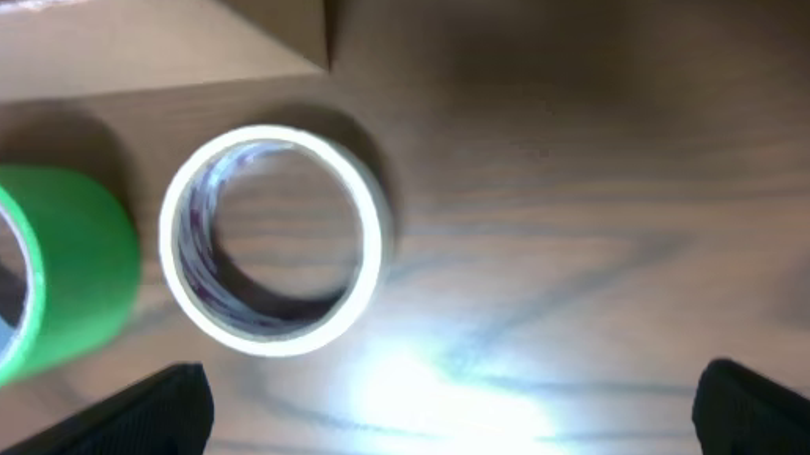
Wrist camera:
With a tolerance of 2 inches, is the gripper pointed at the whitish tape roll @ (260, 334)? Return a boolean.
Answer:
false
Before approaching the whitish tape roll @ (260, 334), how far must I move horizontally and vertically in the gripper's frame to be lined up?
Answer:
3.0 inches left, then 2.3 inches down
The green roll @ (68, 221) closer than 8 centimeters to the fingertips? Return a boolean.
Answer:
false
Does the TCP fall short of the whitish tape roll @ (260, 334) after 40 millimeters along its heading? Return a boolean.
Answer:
true
